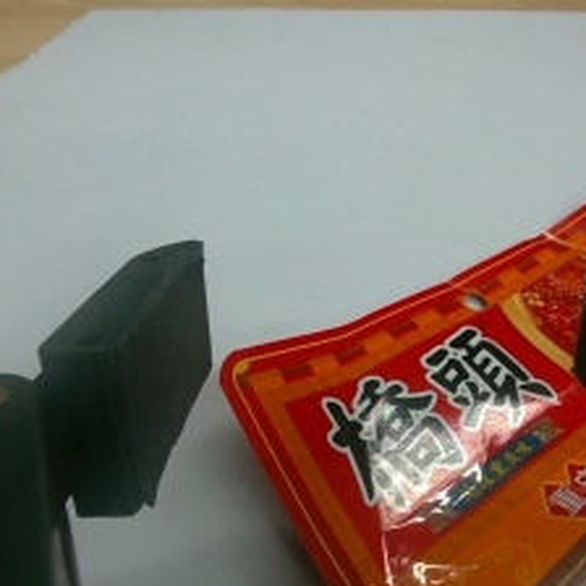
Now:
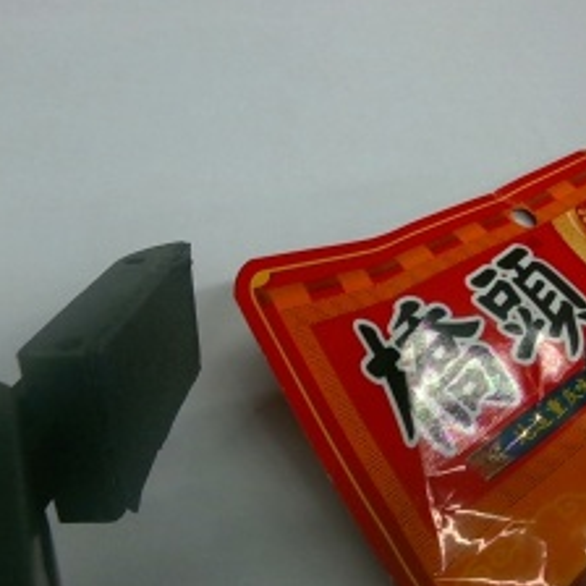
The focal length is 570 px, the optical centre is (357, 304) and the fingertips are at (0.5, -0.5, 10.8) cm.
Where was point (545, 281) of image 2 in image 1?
[491, 357]
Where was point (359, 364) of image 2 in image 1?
[326, 436]
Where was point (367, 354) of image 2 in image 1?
[333, 427]
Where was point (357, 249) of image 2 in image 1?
[327, 337]
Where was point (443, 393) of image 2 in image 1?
[399, 458]
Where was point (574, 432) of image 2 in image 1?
[513, 489]
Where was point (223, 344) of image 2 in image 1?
[211, 423]
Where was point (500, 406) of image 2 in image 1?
[449, 468]
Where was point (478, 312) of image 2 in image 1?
[431, 387]
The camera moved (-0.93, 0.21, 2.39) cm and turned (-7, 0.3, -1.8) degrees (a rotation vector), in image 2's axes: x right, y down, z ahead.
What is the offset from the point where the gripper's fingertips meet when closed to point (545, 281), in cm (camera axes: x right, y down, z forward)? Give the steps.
Same point in image 1: (491, 357)
Lens distortion: small
Corrected for the turn = (491, 357) rotated by (7, -0.3, 1.8) degrees = (487, 291)
Parallax in x = 487 - 545 = -58 px
Pixels from centre = 487 - 357 = 130 px
Depth = (focal length · move right - pixels from centre · move ahead) / parallax = (570 · (-0.93) - 130 · 2.39) / (-58) = (-530.1 - 310.7) / (-58) = -840.8 / (-58) = 14.5 cm
Right of the camera = (x - centre x) · depth / focal length = (545 - 357) · 14.5 / 570 = 4.8 cm
Down from the camera = (y - centre y) · depth / focal length = (281 - 304) · 14.5 / 570 = -0.6 cm
From the fingertips = (right, down, depth) - fingertips = (4.8, -0.6, 14.5) - (0.5, -0.5, 10.8) = (4.3, -0.1, 3.7) cm
Is that point where the fingertips would close? no
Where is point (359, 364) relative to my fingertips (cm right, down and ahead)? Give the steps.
Same point in image 1: (326, 436)
Lens distortion: small
Corrected for the turn = (326, 436) rotated by (7, -0.3, 1.8) degrees = (321, 363)
Parallax in x = 321 - 359 = -38 px
Pixels from centre = 321 - 357 = -36 px
Depth = (focal length · move right - pixels from centre · move ahead) / parallax = (570 · (-0.93) - (-36) · 2.39) / (-38) = (-530.1 - (-86.04)) / (-38) = -444.06 / (-38) = 11.7 cm
Right of the camera = (x - centre x) · depth / focal length = (359 - 357) · 11.7 / 570 = 0.0 cm
Down from the camera = (y - centre y) · depth / focal length = (364 - 304) · 11.7 / 570 = 1.2 cm
From the fingertips = (right, down, depth) - fingertips = (0.0, 1.2, 11.7) - (0.5, -0.5, 10.8) = (-0.5, 1.7, 0.9) cm
Is that point where the fingertips would close? no
